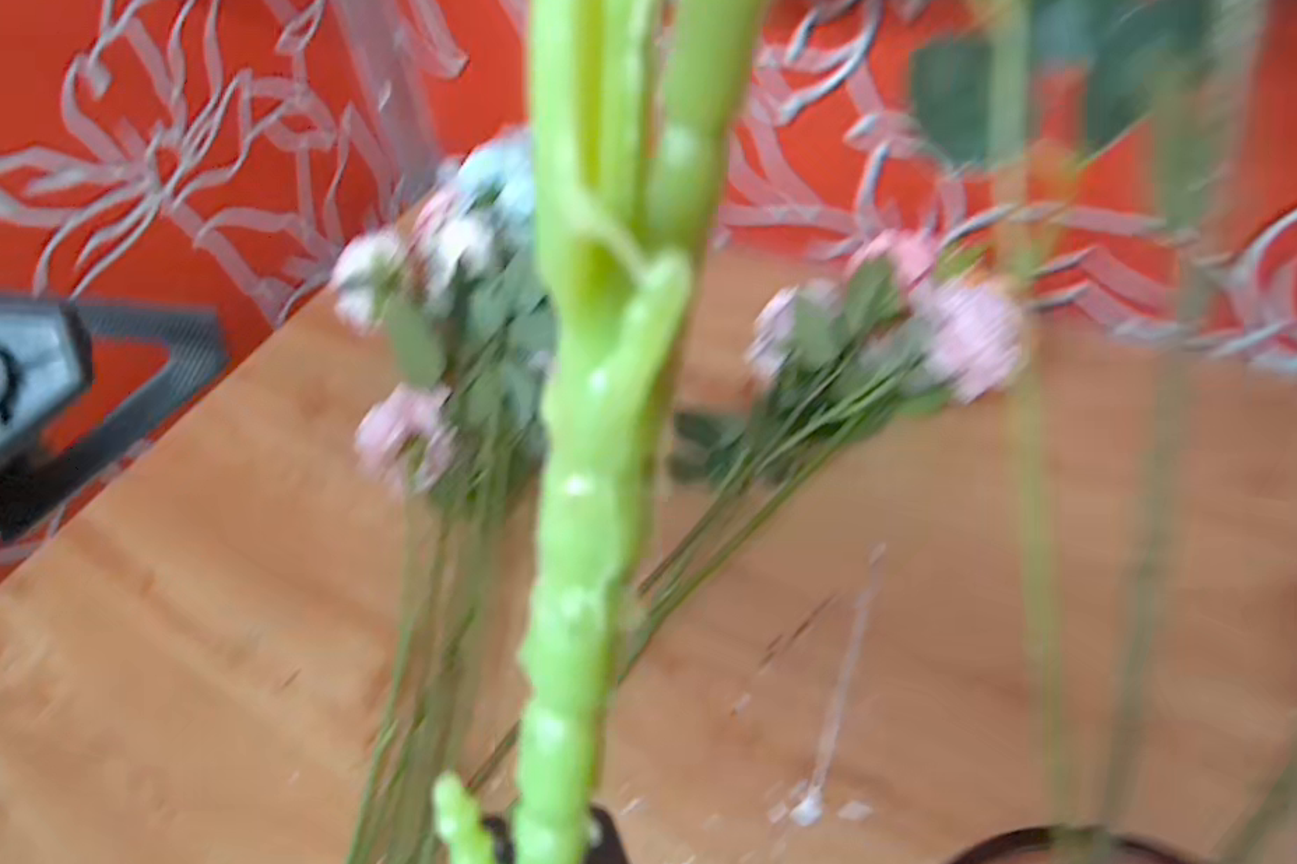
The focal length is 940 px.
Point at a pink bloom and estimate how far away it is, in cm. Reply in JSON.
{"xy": [979, 330], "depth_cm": 53.7}
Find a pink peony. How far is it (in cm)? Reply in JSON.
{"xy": [913, 255], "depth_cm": 60.7}
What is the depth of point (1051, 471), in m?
0.555
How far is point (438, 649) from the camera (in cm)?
56.2
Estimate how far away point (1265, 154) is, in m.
0.531
